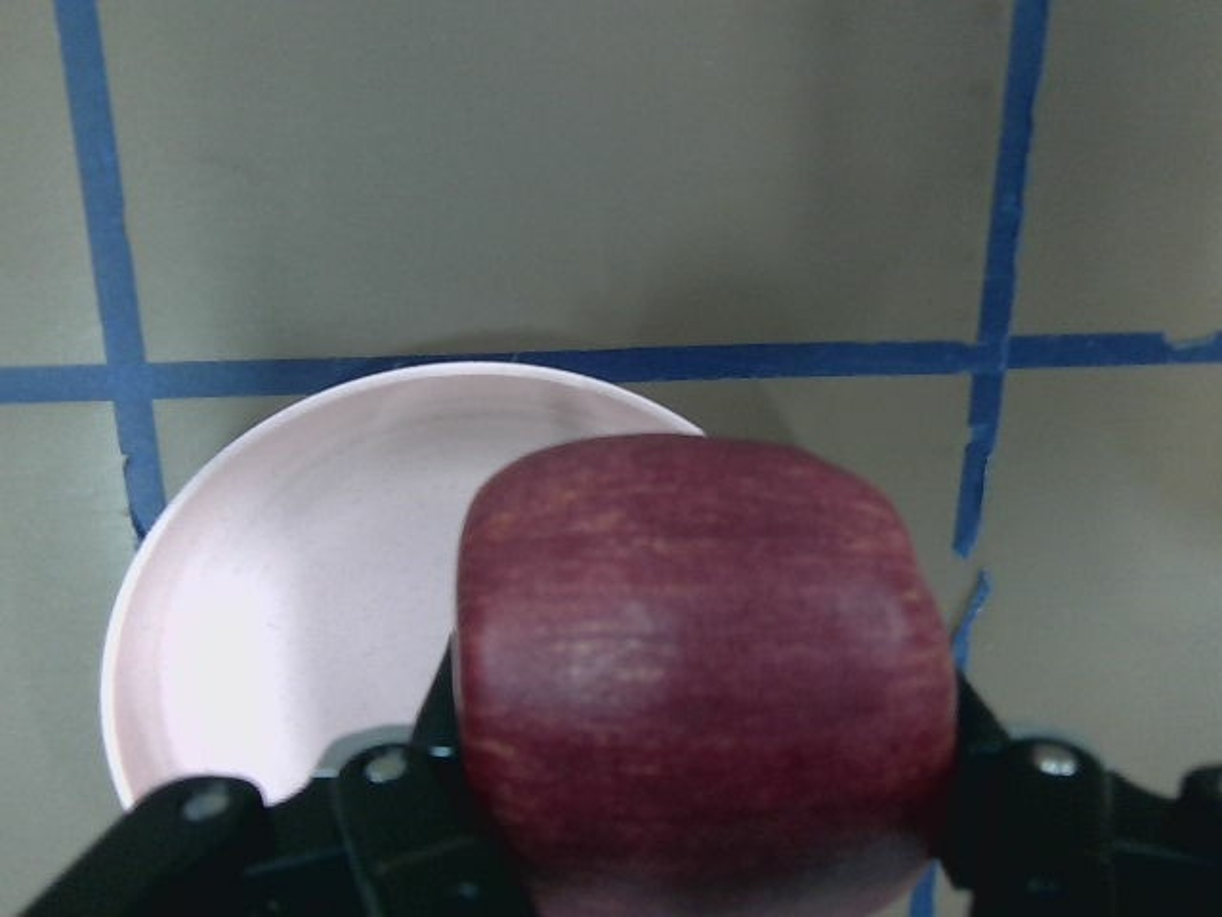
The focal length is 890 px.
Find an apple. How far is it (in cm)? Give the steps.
Position in the image: (707, 669)
Endpoints: (455, 676), (953, 676)
Span in pixels = 953 - 455 = 498 px
Physical span: about 6.5 cm
Depth = focal length * physical span / span in pixels = 890 * 6.5 / 498 = 11.6 cm
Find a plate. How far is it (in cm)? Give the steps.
Position in the image: (281, 619)
Endpoints: (115, 784), (535, 367)
Span in pixels = sqrt((535 - 115)^2 + (784 - 367)^2) = 592 px
Physical span: about 15.9 cm
Depth = focal length * physical span / span in pixels = 890 * 15.9 / 592 = 23.9 cm
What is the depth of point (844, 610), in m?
0.112
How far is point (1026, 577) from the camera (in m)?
0.284
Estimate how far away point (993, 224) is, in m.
0.252
